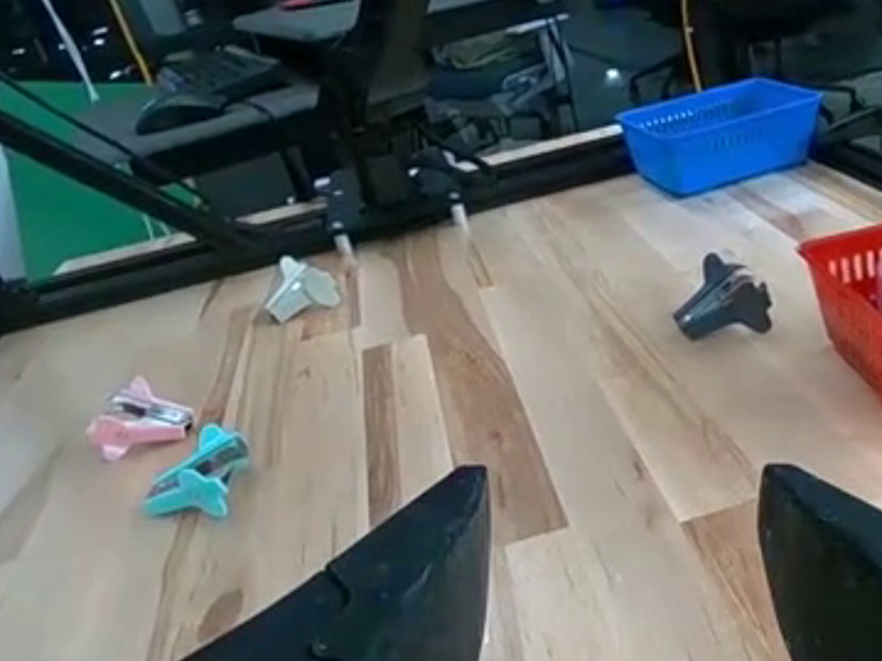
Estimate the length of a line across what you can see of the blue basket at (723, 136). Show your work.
Physical size: about 16.0 cm
Opposite edges: (633, 160), (816, 111)
Size in pixels = sqrt((816 - 633)^2 + (160 - 111)^2) = 189 px
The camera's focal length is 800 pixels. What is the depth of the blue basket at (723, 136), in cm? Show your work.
Distance from the camera = focal length * physical size / size in pixels = 800 * 16.0 / 189 = 67.7 cm
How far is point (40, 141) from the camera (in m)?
0.647
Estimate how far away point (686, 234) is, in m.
0.610
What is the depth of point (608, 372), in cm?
45.7
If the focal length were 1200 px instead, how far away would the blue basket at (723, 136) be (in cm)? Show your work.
Distance from the camera = focal length * physical size / size in pixels = 1200 * 16.0 / 189 = 101.6 cm
